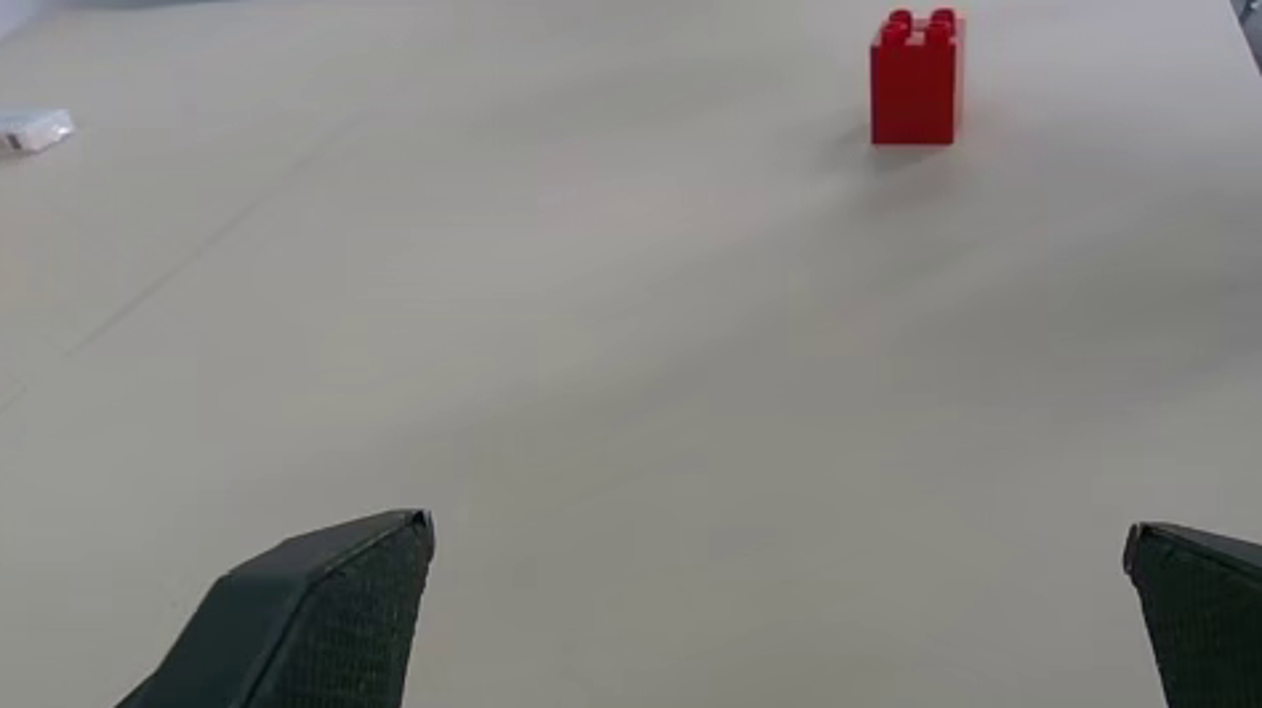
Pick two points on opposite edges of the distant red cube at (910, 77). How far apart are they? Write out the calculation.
Actual size ≈ 3.5 cm
Edge pixels: (871, 77), (959, 77)
Apparent size = 959 - 871 = 88 px
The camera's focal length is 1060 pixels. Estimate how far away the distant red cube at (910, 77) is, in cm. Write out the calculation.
Depth = focal length * actual size / apparent size = 1060 * 3.5 / 88 = 42.2 cm
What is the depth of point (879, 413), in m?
0.282
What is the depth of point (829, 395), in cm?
29.4
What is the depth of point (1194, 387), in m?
0.275
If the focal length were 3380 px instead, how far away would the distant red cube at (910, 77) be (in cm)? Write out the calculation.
Depth = focal length * actual size / apparent size = 3380 * 3.5 / 88 = 134.4 cm
